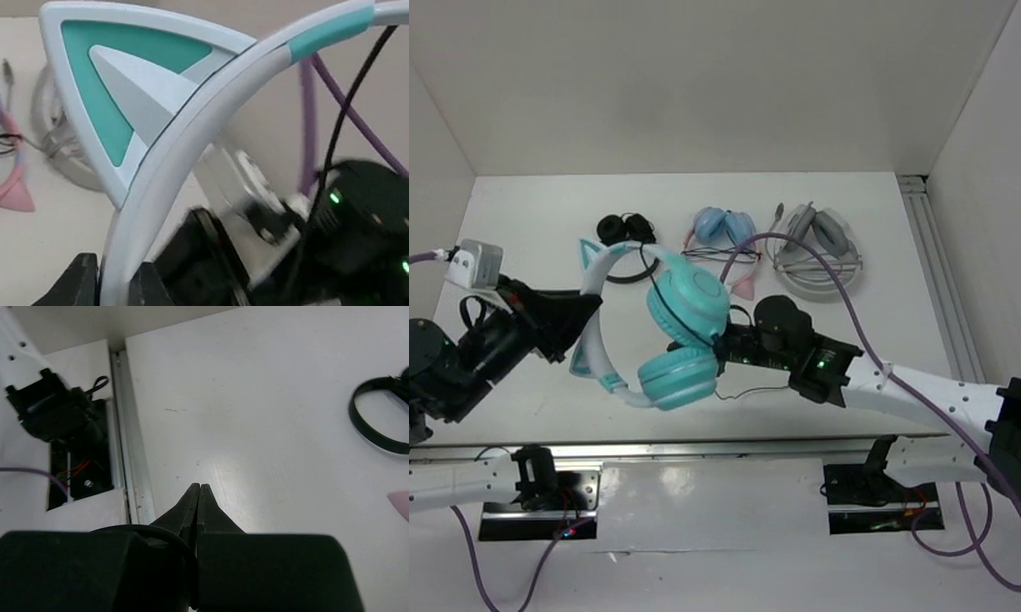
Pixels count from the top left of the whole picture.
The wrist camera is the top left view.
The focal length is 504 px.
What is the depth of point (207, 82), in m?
0.109
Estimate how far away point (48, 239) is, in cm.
65.9
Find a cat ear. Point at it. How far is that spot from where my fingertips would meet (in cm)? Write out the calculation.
Where the fingertips would meet: at (114, 268), depth ≈ 14.9 cm
Cat ear: at (123, 74), depth ≈ 10.8 cm
Ahead = object depth - fingertip depth = 10.8 - 14.9 = -4.1 cm
Right of the fingertips ≈ 0.3 cm
Down from the fingertips ≈ -4.6 cm
Distance = sqrt(ahead^2 + right^2 + down^2) = sqrt((-4.1)^2 + 0.3^2 + (-4.6)^2) = 6.2 cm
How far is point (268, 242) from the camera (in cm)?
29.2
